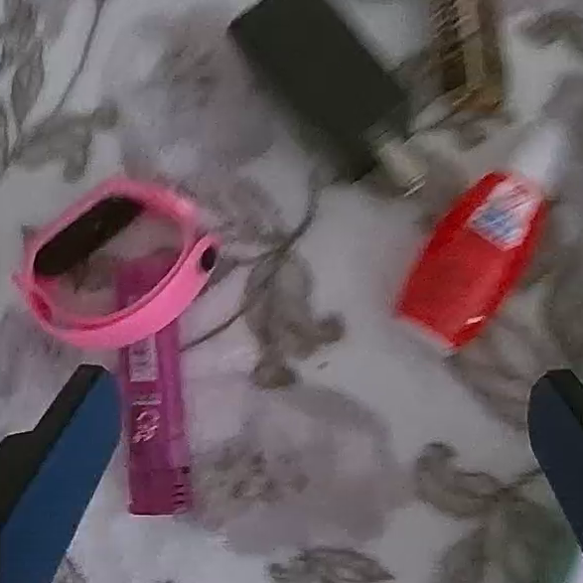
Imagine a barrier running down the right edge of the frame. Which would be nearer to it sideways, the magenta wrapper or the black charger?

The black charger.

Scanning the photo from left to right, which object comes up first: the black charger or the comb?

The black charger.

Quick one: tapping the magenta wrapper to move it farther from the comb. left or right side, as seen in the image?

Right.

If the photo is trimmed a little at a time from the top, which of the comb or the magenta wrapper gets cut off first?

The comb.

